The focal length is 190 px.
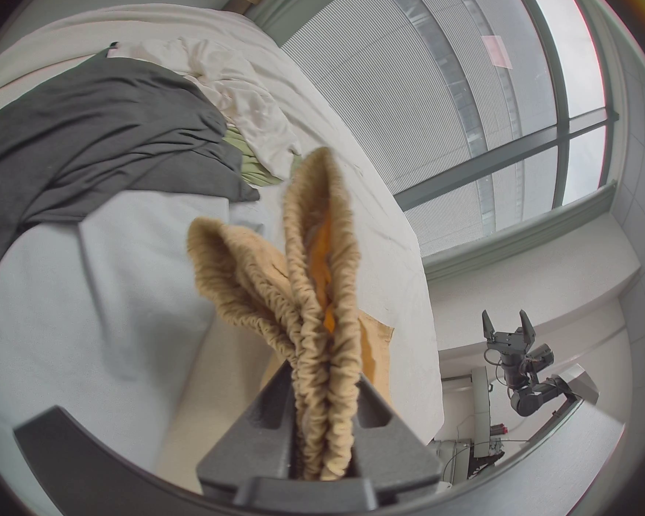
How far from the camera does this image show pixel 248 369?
16.4 cm

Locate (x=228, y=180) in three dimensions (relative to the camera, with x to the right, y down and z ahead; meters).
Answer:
(-0.100, -0.084, 0.182)

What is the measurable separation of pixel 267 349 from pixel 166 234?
0.148 metres

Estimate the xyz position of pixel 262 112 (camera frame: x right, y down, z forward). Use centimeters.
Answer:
(-9.3, -23.2, 24.8)

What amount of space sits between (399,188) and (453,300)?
1.309 m

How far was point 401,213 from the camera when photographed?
49.17 inches

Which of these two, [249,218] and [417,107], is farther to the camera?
[417,107]

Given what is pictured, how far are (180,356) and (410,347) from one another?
62.6 cm

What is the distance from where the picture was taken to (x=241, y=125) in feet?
0.749

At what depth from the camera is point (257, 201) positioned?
214 millimetres

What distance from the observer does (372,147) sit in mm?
1156

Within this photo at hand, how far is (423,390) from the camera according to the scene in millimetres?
564

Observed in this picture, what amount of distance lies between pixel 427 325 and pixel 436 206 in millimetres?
995

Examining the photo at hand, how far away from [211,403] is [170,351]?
0.060 metres

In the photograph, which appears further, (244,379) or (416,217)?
(416,217)

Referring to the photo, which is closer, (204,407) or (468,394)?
(204,407)

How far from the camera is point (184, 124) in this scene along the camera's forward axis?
135 mm

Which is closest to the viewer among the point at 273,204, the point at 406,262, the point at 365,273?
the point at 273,204

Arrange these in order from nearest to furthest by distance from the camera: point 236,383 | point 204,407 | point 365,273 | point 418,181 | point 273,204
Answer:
point 204,407
point 236,383
point 273,204
point 365,273
point 418,181

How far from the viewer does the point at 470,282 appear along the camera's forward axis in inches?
67.27

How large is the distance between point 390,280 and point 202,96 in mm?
610

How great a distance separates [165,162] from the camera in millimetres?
119

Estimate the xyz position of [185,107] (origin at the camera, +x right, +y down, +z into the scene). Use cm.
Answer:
(-14.3, -16.0, 13.8)
